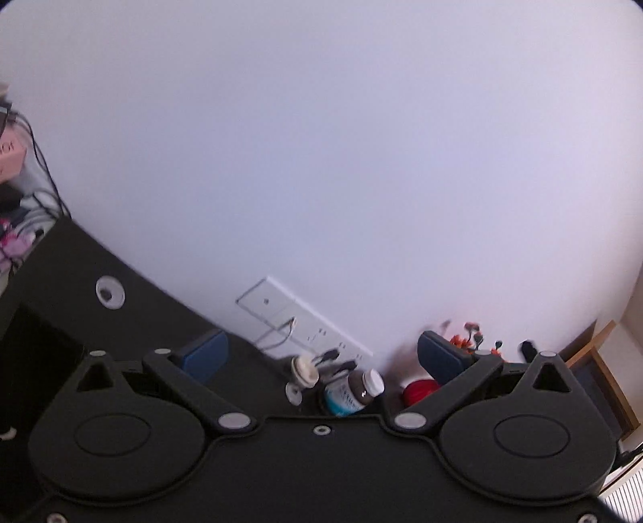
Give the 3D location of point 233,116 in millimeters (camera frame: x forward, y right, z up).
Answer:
(399, -135, 221)

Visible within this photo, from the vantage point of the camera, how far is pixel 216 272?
1.876 ft

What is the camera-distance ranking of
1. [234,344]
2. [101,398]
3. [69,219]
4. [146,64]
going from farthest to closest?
[234,344] → [69,219] → [146,64] → [101,398]

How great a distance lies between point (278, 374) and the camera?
2.284 ft

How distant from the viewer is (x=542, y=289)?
82.2 cm

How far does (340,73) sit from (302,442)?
18.38 inches

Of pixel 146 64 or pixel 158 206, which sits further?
pixel 158 206

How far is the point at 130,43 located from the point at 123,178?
22.6 cm

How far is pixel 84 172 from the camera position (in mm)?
372

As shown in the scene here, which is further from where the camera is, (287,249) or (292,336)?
(292,336)

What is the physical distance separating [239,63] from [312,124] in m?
0.151

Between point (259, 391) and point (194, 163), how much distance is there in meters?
0.471

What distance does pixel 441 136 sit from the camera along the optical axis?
477 millimetres

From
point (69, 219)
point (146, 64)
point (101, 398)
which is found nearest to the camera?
point (101, 398)

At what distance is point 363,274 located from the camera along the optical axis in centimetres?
64.2

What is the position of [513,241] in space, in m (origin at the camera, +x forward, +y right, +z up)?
(0.664, 0.494, 0.055)

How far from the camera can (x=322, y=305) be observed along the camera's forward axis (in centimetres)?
67.4

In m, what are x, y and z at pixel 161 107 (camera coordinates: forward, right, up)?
(0.356, -0.241, 0.232)

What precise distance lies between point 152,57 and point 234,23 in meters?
0.127

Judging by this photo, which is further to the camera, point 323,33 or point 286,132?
point 286,132

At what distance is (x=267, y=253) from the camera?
57.0 centimetres

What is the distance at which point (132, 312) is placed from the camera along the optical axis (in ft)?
1.451

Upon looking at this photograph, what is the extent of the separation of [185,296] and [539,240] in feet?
2.983
